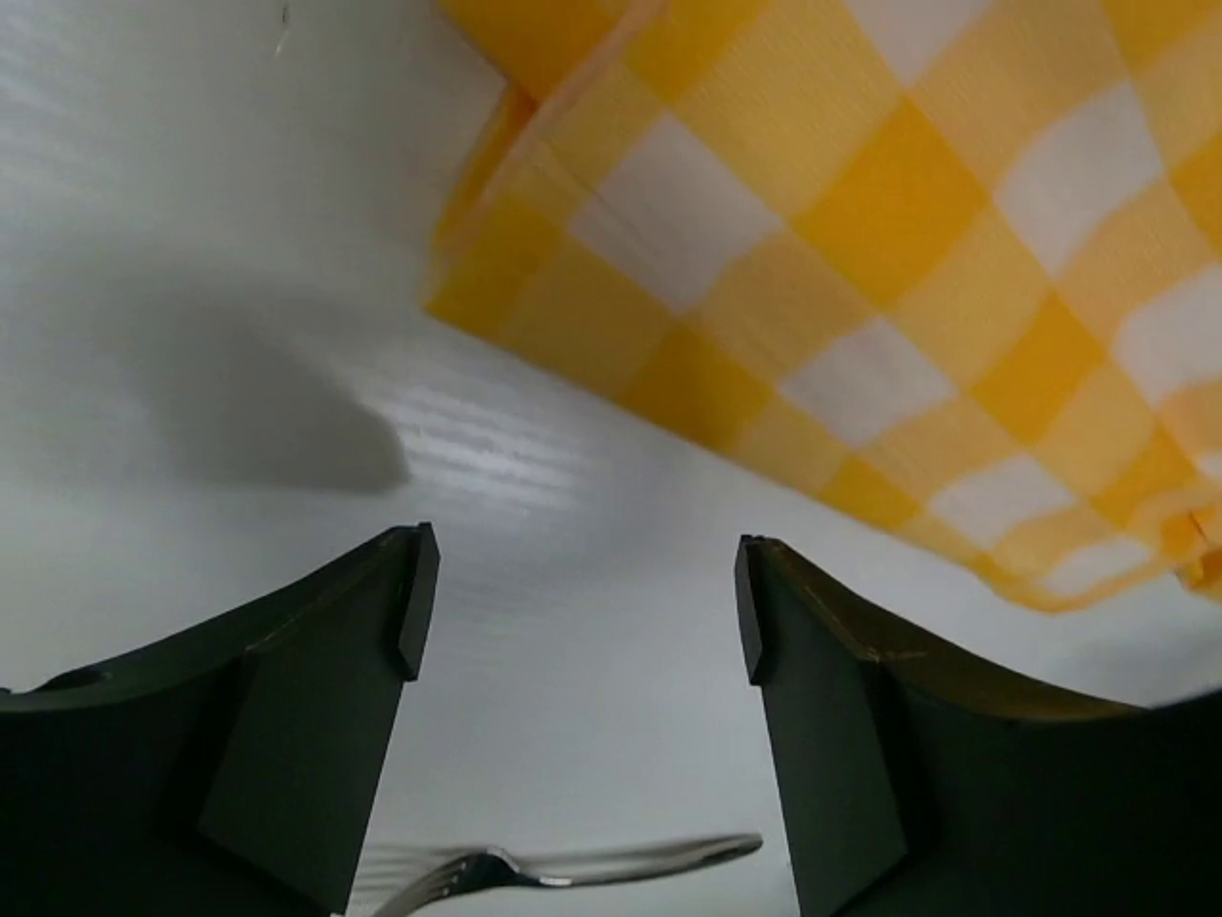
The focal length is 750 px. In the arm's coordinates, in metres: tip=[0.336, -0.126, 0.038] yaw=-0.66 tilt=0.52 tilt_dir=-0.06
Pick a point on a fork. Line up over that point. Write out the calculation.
Fork: pixel (478, 870)
Going straight down, the gripper lands at: (533, 477)
Offset right in the picture ≈ -0.027 m
Offset up in the picture ≈ -0.156 m
Picture right, in the arm's axes = (cos(yaw), sin(yaw)) = (cos(-0.66), sin(-0.66)) = (0.790, -0.613)
Picture up, in the arm's axes = (-sin(yaw), cos(yaw)) = (0.613, 0.790)
Move = offset right × picture right + offset up × picture up = -0.027 × (0.790, -0.613) + (-0.156) × (0.613, 0.790) = (-0.117, -0.107) m
New position = tip + move = (0.336, -0.126) + (-0.117, -0.107) = (0.219, -0.233) m
Length of the move = √((-0.117)² + (-0.107)²) = 0.159 m
Lined up before the move (within 0.02 m)? 0.159 ≥ 0.02, so no
